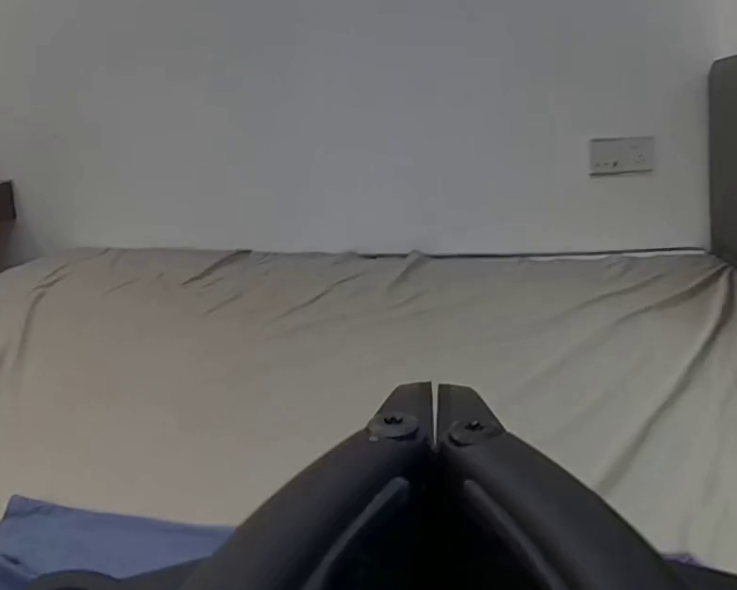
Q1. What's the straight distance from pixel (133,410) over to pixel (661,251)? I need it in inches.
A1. roughly 49.6 in

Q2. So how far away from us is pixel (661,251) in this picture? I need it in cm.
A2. About 126.6 cm from the camera.

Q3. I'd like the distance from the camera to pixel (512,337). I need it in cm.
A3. That's 88.8 cm.

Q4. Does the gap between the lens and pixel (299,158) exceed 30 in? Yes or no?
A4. yes

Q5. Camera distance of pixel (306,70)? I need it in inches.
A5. It's 52.0 in away.

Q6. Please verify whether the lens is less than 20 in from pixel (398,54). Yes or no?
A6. no

